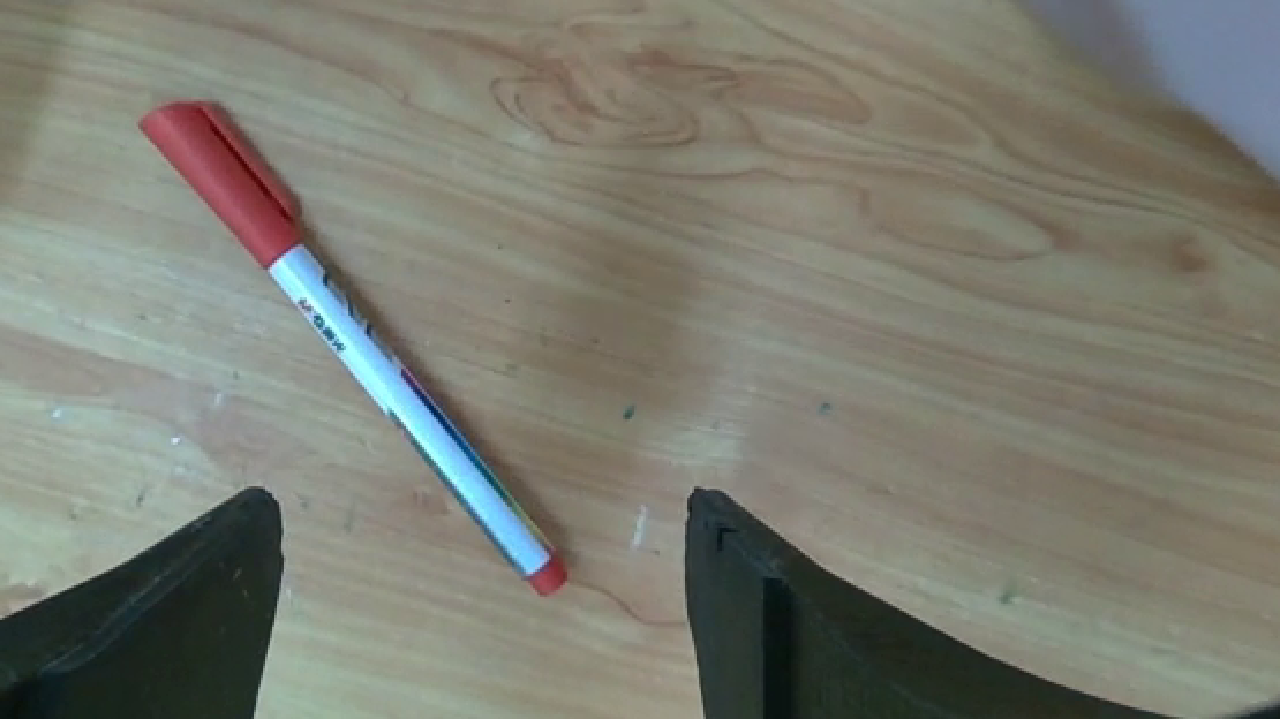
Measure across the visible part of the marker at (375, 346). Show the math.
True size ≈ 13.8 cm
Opposite edges: (170, 105), (566, 572)
Size in the image = √((566 - 170)² + (572 - 105)²) = 612 px
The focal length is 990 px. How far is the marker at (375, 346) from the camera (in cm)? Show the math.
Distance from the camera = focal length × true size / size in the image = 990 × 13.8 / 612 = 22.3 cm
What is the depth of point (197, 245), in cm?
22.8
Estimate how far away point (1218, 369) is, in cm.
22.6
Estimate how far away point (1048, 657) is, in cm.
24.2
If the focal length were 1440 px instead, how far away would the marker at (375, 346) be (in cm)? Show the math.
Distance from the camera = focal length × true size / size in the image = 1440 × 13.8 / 612 = 32.5 cm
